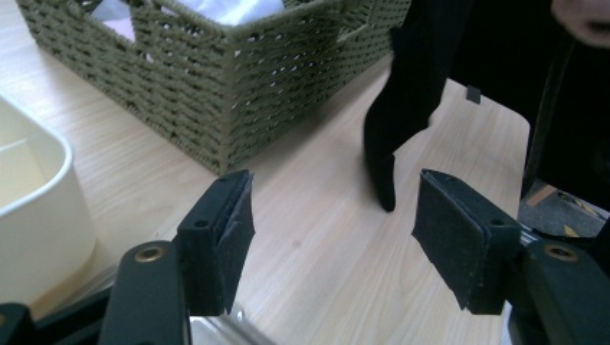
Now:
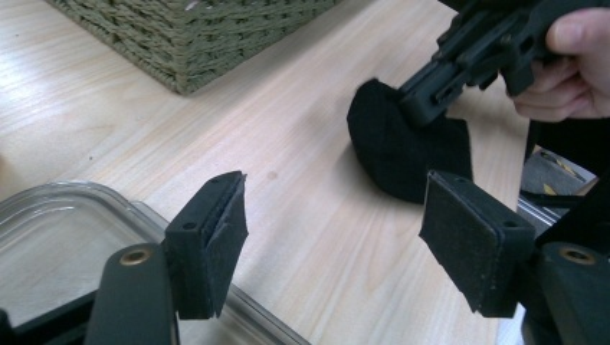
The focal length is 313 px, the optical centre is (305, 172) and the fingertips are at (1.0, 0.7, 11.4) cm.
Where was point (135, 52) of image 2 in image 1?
[188, 145]
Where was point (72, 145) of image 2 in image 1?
[143, 225]
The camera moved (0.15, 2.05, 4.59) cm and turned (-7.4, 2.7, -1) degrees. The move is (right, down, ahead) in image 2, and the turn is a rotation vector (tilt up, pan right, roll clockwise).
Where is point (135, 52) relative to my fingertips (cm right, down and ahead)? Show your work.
Match in image 1: (188, 145)
Lens distortion: small
Without the rotation = (188, 145) rotated by (7.4, -2.7, 1) degrees = (169, 100)
Shift in y = 100 - 52 = 48 px
Pixels from centre = 100 - 172 = -72 px
Depth = (focal length * move down - pixels from centre * move ahead) / shift = (313 * 2.05 - (-72) * 4.59) / 48 = (641.65 - (-330.48)) / 48 = 972.13 / 48 = 20.3 cm
Right of the camera = (x - centre x) * depth / focal length = (135 - 305) * 20.3 / 313 = -11.0 cm
Down from the camera = (y - centre y) * depth / focal length = (52 - 172) * 20.3 / 313 = -7.8 cm
Offset = (right, down, depth) - fingertips = (-11.0, -7.8, 20.3) - (1.0, 0.7, 11.4) = (-12.0, -8.5, 8.9) cm
Would closing now pinch that exact spot? no
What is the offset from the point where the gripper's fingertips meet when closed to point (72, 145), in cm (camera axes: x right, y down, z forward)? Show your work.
Match in image 1: (143, 225)
Lens distortion: small
Without the rotation = (143, 225) rotated by (7.4, -2.7, 1) degrees = (126, 182)
Shift in x = 126 - 72 = 54 px
Pixels from centre = 126 - 305 = -179 px
Depth = (focal length * move right - pixels from centre * move ahead) / shift = (313 * 0.15 - (-179) * 4.59) / 54 = (46.95 - (-821.61)) / 54 = 868.56 / 54 = 16.1 cm
Right of the camera = (x - centre x) * depth / focal length = (72 - 305) * 16.1 / 313 = -12.0 cm
Down from the camera = (y - centre y) * depth / focal length = (145 - 172) * 16.1 / 313 = -1.4 cm
Offset = (right, down, depth) - fingertips = (-12.0, -1.4, 16.1) - (1.0, 0.7, 11.4) = (-13.0, -2.1, 4.7) cm
Would closing now pinch that exact spot? no
